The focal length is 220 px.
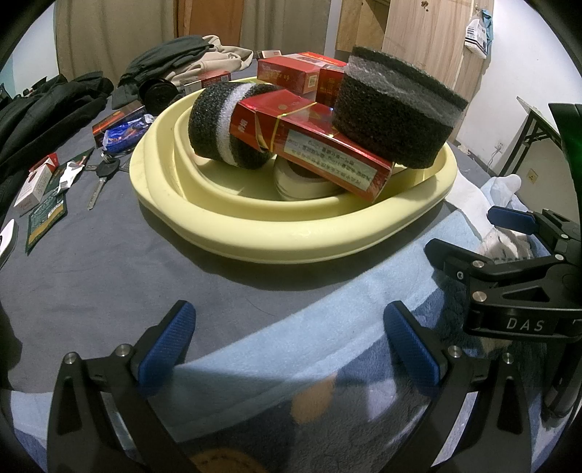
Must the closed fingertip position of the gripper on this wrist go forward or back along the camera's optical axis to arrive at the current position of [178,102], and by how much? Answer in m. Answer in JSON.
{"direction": "forward", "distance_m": 0.040}

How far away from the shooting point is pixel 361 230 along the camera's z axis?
0.10 m

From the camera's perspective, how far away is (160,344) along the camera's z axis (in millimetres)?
71

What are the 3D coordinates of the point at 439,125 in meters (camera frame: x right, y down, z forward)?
(0.072, -0.054, 0.080)

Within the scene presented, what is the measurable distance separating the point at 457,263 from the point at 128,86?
0.53 m

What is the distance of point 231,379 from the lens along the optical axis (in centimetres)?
8.6

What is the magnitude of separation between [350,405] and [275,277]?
7.8 centimetres

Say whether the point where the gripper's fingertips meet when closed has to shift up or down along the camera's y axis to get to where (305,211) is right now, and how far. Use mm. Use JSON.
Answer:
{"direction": "up", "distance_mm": 50}

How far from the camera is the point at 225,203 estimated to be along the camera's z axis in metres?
0.12

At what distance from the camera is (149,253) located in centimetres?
12.6

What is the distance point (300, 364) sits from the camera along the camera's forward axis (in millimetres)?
94

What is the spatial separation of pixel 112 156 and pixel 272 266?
22.6 cm

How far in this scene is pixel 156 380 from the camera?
0.205 ft

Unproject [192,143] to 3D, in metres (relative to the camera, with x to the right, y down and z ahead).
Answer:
(-0.067, -0.066, 0.136)

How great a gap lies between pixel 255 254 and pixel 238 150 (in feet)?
0.24

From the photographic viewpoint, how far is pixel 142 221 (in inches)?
5.50

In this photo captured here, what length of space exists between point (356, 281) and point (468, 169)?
223 millimetres

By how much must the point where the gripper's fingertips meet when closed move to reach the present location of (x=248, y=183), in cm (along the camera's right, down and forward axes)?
(-2.9, -7.5, 2.7)

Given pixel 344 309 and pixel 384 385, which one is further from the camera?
pixel 344 309

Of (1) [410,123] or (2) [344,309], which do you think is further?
(2) [344,309]

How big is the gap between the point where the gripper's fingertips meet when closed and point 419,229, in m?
0.10

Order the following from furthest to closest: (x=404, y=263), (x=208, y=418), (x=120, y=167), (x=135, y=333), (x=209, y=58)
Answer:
(x=209, y=58)
(x=120, y=167)
(x=404, y=263)
(x=135, y=333)
(x=208, y=418)

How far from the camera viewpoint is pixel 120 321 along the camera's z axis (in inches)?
3.90

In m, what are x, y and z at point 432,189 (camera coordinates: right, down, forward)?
(0.093, -0.032, 0.121)

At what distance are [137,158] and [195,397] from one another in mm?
162

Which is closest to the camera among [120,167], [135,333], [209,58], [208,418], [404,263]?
[208,418]

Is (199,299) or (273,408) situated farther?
(199,299)
